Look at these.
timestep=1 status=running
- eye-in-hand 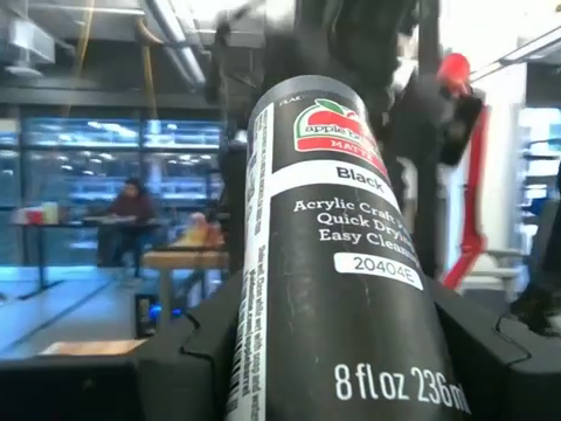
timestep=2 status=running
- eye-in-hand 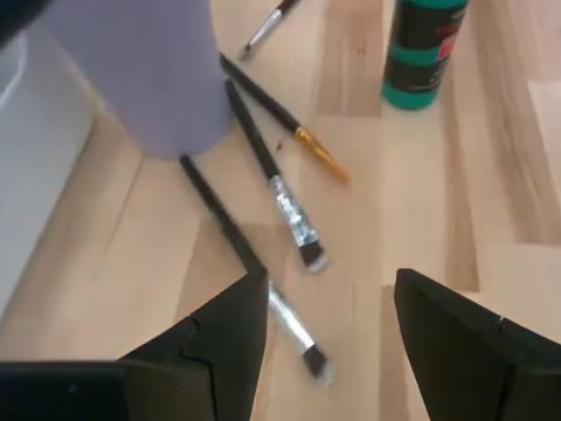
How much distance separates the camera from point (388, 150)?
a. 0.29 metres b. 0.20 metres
b. 0.20 metres
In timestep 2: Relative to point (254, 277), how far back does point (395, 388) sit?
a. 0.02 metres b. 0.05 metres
b. 0.05 metres
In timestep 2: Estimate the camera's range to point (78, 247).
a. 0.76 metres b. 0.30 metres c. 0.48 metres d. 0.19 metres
d. 0.19 metres
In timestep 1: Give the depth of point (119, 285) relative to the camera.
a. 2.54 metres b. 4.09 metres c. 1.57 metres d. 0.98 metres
b. 4.09 metres
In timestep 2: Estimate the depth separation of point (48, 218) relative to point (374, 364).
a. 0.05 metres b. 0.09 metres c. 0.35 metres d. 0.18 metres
a. 0.05 metres
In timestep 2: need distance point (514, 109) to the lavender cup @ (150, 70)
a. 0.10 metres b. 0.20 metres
b. 0.20 metres
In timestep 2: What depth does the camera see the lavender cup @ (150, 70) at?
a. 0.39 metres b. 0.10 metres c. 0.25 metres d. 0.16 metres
d. 0.16 metres
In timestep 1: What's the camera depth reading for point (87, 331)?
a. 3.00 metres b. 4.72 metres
a. 3.00 metres
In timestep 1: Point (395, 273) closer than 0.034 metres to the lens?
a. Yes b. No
b. No
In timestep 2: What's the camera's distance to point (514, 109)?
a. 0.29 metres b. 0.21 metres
b. 0.21 metres
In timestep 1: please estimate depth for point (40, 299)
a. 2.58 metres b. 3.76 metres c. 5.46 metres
b. 3.76 metres
